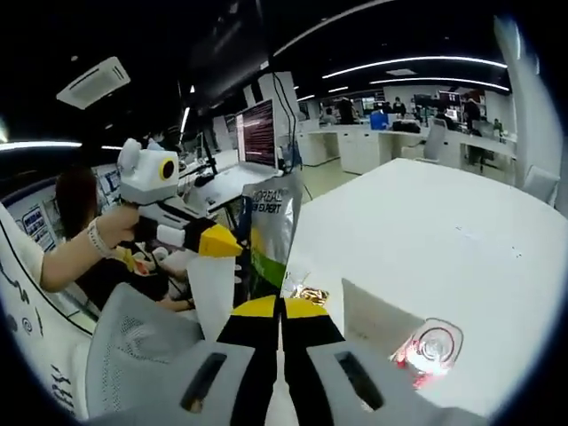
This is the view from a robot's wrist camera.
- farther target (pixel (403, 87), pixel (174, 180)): Pixel (403, 87)
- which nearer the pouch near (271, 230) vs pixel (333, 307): The pouch near (271, 230)
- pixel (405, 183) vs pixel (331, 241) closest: Pixel (331, 241)
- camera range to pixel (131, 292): 204 mm
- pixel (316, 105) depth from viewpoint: 4486 mm
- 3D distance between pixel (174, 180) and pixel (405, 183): 740 mm
